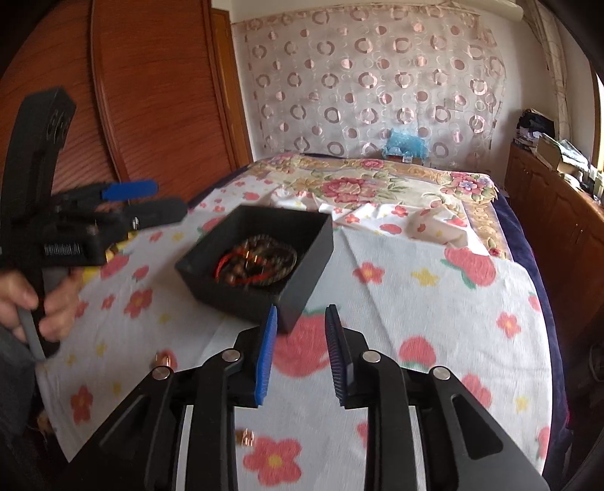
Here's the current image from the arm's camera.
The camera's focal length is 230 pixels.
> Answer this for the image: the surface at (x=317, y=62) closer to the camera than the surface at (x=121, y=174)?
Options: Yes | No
No
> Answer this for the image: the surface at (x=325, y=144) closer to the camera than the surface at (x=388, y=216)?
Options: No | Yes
No
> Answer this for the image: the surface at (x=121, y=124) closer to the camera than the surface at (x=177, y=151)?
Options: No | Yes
Yes
